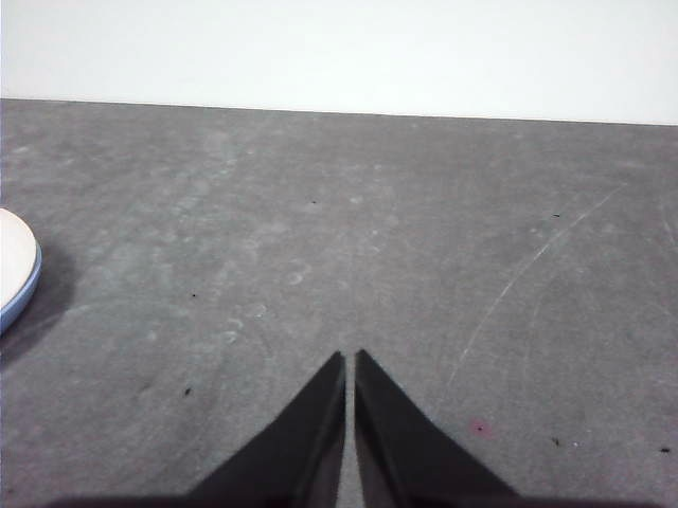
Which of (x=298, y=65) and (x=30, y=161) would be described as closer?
(x=30, y=161)

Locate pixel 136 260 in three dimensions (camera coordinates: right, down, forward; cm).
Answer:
(-16.6, 0.7, 37.7)

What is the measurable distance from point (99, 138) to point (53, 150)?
2.24 inches

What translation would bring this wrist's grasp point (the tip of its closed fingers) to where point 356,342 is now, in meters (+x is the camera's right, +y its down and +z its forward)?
(0.005, 0.027, 0.179)

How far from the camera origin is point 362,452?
0.107 metres

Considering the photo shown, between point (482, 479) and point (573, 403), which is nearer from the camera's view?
point (482, 479)

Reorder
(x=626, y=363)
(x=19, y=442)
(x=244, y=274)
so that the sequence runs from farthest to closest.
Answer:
(x=244, y=274) > (x=626, y=363) > (x=19, y=442)

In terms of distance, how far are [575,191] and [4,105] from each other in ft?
2.652

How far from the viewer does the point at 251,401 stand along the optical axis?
262 mm

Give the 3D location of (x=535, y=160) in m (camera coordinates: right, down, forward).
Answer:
(0.221, -0.109, 0.563)

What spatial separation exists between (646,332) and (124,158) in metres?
0.540

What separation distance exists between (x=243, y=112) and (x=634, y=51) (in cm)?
54.2

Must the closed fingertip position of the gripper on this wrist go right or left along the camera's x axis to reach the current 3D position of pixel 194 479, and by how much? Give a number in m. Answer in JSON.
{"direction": "left", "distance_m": 0.072}

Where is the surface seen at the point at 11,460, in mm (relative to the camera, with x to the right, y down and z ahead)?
(-162, 101, 229)

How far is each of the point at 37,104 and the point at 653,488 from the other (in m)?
0.864

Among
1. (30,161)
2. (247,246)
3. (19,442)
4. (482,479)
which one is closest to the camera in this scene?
(482,479)

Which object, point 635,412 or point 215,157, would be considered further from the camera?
point 215,157

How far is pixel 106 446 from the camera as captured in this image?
23.8 centimetres

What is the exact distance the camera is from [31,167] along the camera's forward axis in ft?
1.736

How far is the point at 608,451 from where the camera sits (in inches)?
9.39

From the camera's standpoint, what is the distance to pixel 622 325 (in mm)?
319

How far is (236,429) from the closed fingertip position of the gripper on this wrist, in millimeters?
151

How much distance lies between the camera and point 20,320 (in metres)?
0.316

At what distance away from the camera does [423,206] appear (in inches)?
18.22

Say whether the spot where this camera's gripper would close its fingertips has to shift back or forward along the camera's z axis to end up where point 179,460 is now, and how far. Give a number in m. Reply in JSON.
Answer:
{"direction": "forward", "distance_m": 0.108}

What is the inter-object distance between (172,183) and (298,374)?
0.996ft

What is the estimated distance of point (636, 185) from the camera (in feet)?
1.658
